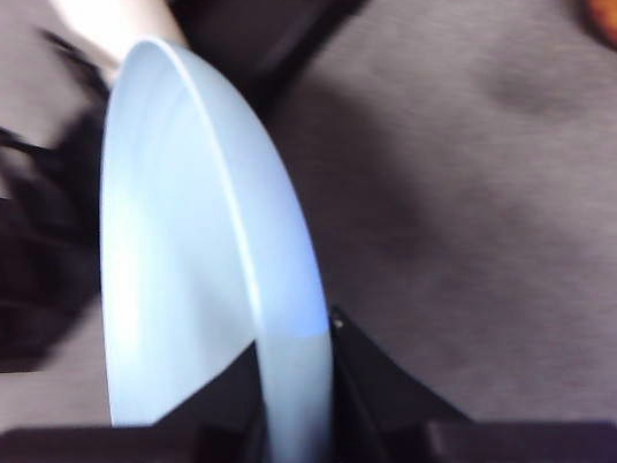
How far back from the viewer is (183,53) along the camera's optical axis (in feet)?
0.403

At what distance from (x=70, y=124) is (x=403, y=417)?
1.202 feet

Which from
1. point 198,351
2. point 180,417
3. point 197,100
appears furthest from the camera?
point 198,351

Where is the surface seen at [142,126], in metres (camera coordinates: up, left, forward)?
(0.041, 0.064, 0.201)

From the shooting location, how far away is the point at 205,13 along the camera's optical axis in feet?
1.176

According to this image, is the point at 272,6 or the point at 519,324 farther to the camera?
the point at 272,6

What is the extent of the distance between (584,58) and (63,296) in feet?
1.125

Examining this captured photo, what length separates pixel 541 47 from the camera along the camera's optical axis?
0.845ft

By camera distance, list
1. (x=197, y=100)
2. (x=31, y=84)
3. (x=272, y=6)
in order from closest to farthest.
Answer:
1. (x=197, y=100)
2. (x=272, y=6)
3. (x=31, y=84)

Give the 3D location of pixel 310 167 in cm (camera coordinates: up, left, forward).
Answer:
(3.8, -0.1, 30.7)

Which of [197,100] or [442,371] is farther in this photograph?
[442,371]

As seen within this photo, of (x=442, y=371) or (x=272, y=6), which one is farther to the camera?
(x=272, y=6)

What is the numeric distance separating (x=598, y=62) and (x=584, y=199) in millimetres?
67

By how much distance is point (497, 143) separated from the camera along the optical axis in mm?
256

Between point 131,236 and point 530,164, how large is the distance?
186 mm

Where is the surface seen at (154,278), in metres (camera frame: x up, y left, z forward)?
(-0.020, 0.066, 0.226)

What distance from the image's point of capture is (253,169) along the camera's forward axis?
102 mm

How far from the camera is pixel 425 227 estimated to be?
0.265m

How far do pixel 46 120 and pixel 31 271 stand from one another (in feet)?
0.483

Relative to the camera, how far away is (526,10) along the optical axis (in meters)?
0.266

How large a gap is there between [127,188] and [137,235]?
2.1 centimetres

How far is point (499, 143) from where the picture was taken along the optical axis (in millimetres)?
256

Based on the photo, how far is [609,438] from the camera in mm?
56
